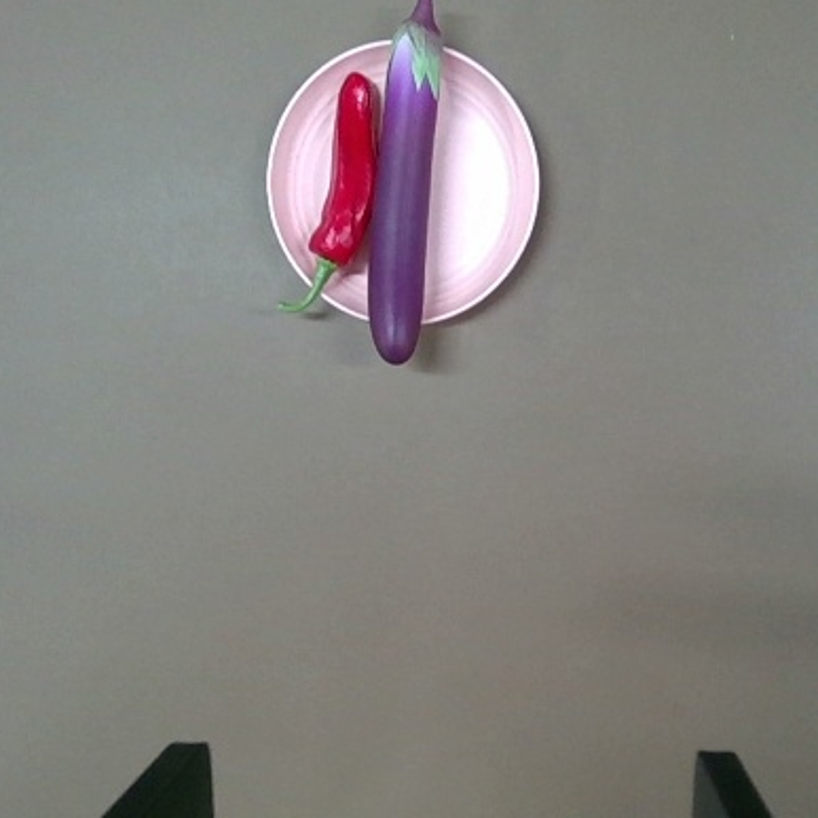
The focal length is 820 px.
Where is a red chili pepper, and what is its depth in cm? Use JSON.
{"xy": [345, 174], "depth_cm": 57.2}
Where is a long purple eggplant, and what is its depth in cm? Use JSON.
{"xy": [400, 184], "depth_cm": 55.3}
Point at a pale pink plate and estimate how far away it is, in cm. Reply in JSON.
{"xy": [482, 184], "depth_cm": 60.2}
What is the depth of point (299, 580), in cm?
67.4
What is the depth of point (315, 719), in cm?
69.6
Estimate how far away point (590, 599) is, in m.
0.664
